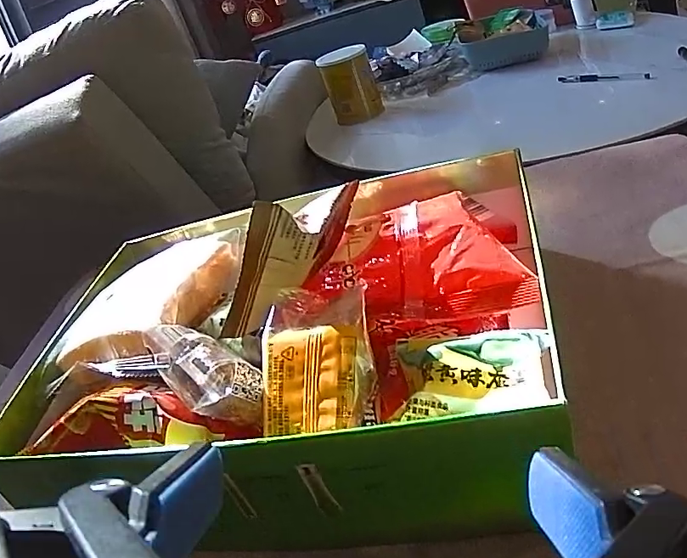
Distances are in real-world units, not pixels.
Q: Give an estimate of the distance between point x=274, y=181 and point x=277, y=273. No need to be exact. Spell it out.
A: Six hundred nineteen millimetres.
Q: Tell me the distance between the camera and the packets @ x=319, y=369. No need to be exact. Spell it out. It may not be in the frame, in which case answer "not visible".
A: Two hundred forty-two millimetres.
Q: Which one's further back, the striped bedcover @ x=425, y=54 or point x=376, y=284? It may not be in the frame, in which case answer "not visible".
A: not visible
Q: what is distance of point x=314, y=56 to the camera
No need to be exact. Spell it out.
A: Two thousand three hundred five millimetres.
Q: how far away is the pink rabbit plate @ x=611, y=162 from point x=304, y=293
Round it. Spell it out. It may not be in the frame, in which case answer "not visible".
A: not visible
